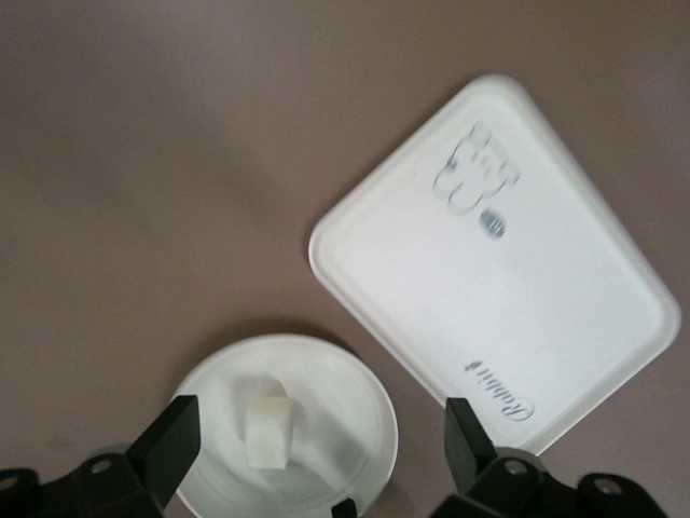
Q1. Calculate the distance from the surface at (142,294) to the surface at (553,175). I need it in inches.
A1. 14.2

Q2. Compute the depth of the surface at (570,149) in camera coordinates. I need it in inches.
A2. 14.0

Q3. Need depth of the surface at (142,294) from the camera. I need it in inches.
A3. 13.7

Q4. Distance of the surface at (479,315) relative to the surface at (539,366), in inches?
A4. 3.2

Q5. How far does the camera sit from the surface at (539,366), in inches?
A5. 15.3

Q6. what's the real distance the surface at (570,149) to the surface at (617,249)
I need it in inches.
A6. 4.0

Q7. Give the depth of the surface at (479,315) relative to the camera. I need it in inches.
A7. 14.6

